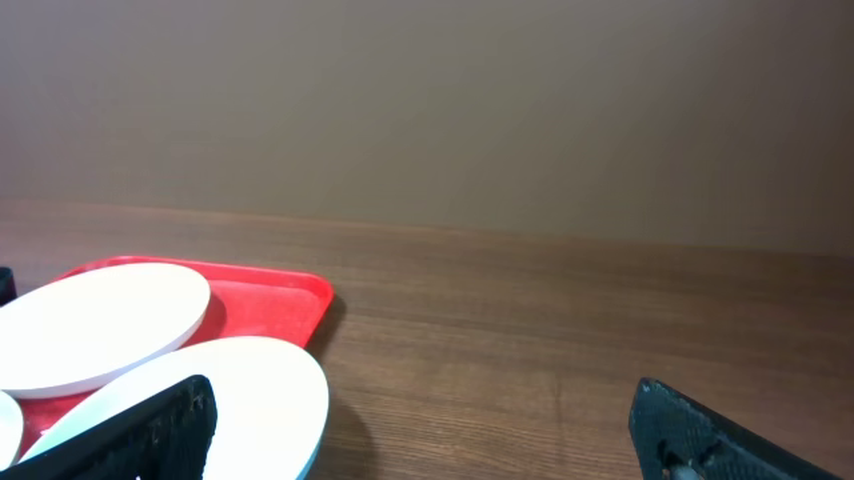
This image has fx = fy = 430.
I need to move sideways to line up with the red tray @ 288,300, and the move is 14 cm to the left.
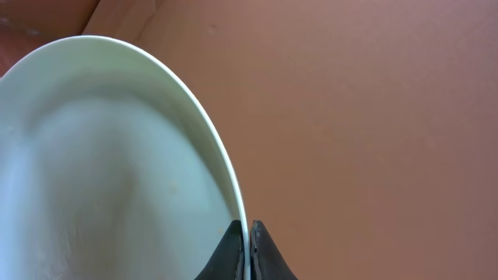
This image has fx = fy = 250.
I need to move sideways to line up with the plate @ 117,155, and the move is 7 cm to the left.
